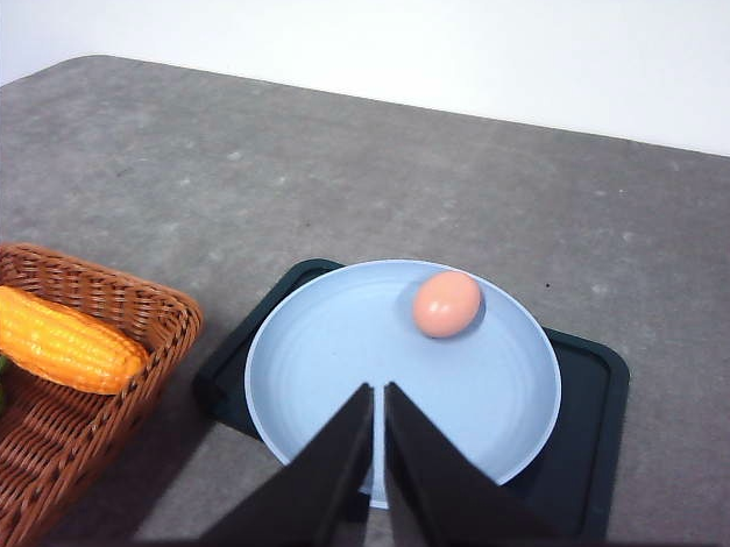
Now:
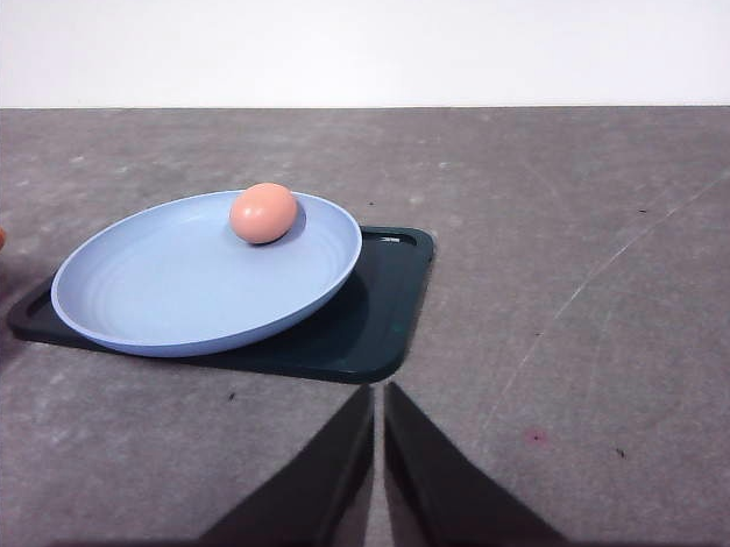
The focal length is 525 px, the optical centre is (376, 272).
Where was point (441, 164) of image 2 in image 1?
[626, 236]
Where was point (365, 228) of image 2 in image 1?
[549, 333]
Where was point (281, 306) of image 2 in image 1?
[465, 438]
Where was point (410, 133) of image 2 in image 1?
[585, 176]
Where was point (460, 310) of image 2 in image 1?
[662, 483]
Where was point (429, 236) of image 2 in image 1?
[624, 363]
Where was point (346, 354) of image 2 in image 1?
hidden
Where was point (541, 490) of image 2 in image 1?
out of view
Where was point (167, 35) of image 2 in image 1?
[330, 16]
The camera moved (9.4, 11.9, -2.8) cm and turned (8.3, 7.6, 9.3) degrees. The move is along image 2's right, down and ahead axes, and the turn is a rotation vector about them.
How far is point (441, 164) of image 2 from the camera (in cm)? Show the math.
Same point in image 1: (626, 236)
Lens distortion: small
Without the rotation = (626, 236) rotated by (-8.3, -7.6, -9.3) degrees = (542, 280)
Disparity in y = 280 - 164 = 116 px
Pixels from centre = 280 - 272 = 8 px
Depth = (focal length * move down - pixels from centre * move ahead) / disparity = (525 * 11.9 - 8 * (-2.8)) / 116 = (6247.5 - (-22.4)) / 116 = 6269.9 / 116 = 54.1 cm
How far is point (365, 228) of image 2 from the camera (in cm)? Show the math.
Same point in image 1: (549, 333)
Lens distortion: small
Without the rotation = (549, 333) rotated by (-8.3, -7.6, -9.3) degrees = (491, 385)
Disparity in y = 385 - 228 = 157 px
Pixels from centre = 385 - 272 = 113 px
Depth = (focal length * move down - pixels from centre * move ahead) / disparity = (525 * 11.9 - 113 * (-2.8)) / 157 = (6247.5 - (-316.4)) / 157 = 6563.9 / 157 = 41.8 cm
